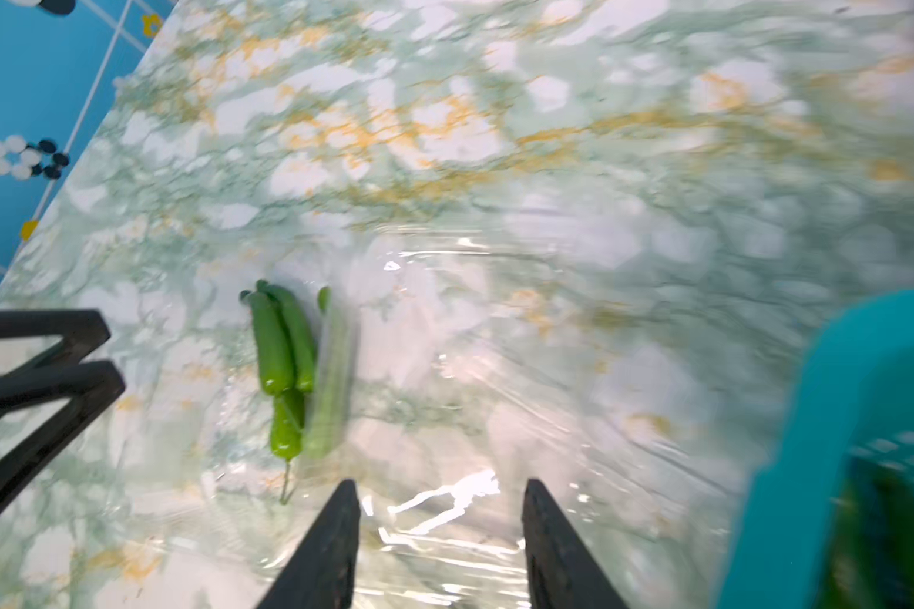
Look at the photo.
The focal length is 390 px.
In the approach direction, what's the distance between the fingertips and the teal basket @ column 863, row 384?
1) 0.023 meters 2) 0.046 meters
1)
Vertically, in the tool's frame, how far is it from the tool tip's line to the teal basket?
0.015 meters up
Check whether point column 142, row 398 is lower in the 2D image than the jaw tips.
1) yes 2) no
2)
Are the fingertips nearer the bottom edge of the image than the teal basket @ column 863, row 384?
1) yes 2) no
1)
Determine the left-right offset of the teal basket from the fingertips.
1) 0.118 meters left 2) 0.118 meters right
2)
